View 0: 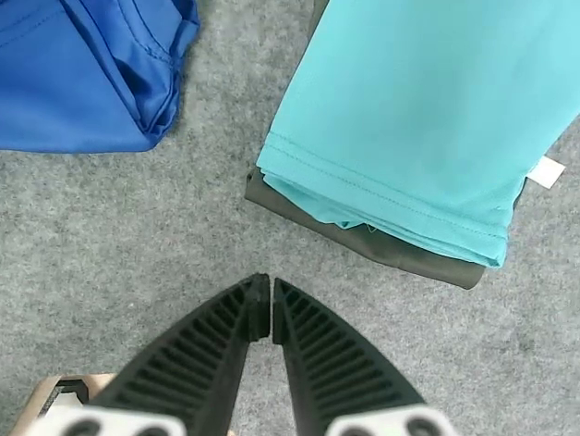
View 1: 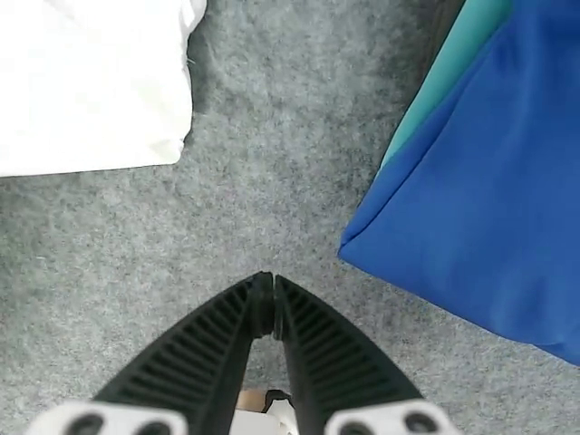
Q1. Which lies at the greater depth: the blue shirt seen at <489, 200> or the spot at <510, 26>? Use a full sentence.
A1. Of the blue shirt seen at <489, 200> and the spot at <510, 26>, the one farther from the camera is the blue shirt seen at <489, 200>.

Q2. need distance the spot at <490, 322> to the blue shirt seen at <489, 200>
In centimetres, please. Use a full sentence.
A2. The actual distance between the spot at <490, 322> and the blue shirt seen at <489, 200> is close to 6.1 cm.

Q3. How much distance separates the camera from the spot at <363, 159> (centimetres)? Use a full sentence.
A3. The spot at <363, 159> is at a depth of 21.8 cm.

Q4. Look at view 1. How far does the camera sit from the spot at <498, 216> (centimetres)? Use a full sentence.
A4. Relative to the camera, the spot at <498, 216> sits at a depth of 16.5 cm.

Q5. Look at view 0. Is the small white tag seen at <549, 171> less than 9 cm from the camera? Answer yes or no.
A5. No.

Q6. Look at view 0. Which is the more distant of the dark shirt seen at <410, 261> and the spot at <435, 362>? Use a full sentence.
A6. Comparing the dark shirt seen at <410, 261> with the spot at <435, 362>, the object at greater depth is the spot at <435, 362>.

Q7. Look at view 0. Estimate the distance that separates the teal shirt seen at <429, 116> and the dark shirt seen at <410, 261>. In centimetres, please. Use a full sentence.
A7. A string stretched from the teal shirt seen at <429, 116> to the dark shirt seen at <410, 261> would measure 8.7 cm.

